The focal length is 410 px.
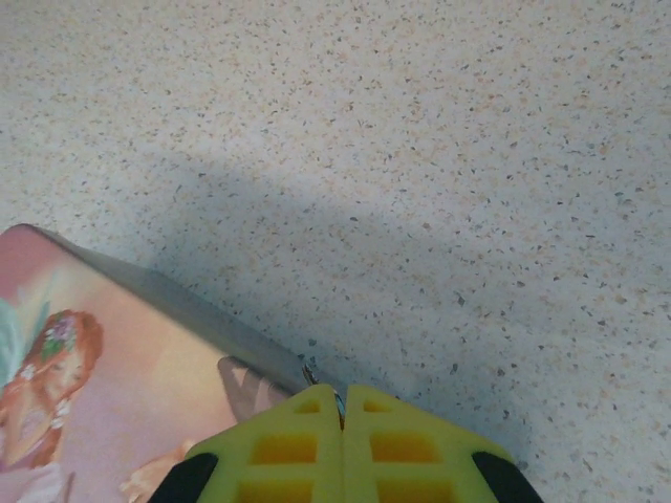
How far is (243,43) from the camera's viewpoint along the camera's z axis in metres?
0.288

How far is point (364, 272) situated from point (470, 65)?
0.133 metres

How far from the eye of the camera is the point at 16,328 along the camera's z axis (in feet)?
0.533

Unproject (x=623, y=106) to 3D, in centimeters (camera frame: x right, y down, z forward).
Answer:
(14.1, -7.4, 20.0)

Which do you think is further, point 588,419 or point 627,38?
point 627,38

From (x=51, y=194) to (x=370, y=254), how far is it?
0.253 metres

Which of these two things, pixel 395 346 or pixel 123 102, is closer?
pixel 395 346

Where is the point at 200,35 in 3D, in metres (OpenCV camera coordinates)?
(-0.102, -0.165, 0.304)

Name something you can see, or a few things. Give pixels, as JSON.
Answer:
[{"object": "key", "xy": [309, 372]}]

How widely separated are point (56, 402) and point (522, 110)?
0.247m

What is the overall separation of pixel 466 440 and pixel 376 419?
0.016 metres

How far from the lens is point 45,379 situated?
151 mm

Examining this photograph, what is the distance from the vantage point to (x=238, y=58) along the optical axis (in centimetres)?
28.6

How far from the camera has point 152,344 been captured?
0.140 m

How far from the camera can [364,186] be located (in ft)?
0.755

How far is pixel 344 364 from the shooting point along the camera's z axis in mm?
207

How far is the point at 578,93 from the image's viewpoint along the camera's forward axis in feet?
0.683

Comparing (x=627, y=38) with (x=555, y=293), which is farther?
(x=627, y=38)
